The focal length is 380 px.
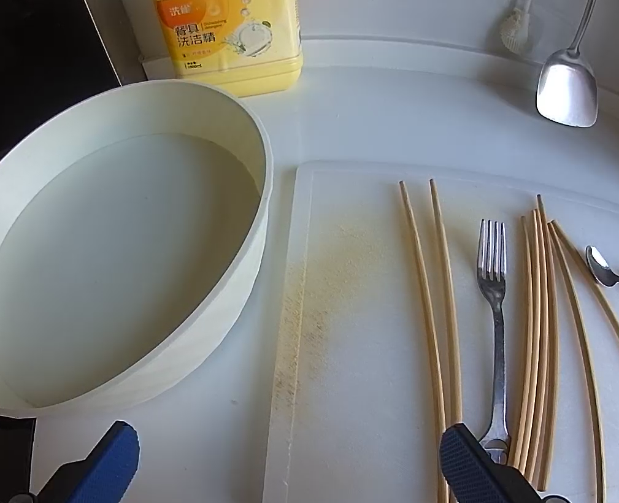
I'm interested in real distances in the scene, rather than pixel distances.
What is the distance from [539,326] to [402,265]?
4.19 inches

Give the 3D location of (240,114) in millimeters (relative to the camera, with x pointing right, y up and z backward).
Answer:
(-49, 102, -260)

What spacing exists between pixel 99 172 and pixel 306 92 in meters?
0.232

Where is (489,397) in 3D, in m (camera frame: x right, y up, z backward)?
(0.112, -0.085, -0.200)

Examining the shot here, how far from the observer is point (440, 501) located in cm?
16.8

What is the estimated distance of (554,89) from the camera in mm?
348

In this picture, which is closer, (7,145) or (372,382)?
(372,382)

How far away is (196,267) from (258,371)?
8.2 centimetres

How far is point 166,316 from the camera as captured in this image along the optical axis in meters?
0.228

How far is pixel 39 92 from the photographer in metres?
0.344

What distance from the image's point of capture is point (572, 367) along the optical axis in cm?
20.6

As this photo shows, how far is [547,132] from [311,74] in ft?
0.940

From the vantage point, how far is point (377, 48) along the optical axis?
411mm

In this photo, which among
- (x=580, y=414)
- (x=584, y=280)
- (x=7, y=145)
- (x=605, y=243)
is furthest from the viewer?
(x=7, y=145)

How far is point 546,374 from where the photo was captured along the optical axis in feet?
0.667

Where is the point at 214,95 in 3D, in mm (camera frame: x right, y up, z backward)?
(-72, 126, -274)

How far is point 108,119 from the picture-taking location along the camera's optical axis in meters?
0.311

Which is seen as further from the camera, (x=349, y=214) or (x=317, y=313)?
(x=349, y=214)

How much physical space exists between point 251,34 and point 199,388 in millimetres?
324

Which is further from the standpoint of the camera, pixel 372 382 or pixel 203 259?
pixel 203 259

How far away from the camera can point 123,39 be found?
0.361 metres

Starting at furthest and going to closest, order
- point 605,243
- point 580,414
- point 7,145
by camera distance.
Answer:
point 7,145, point 605,243, point 580,414

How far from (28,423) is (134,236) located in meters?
0.171
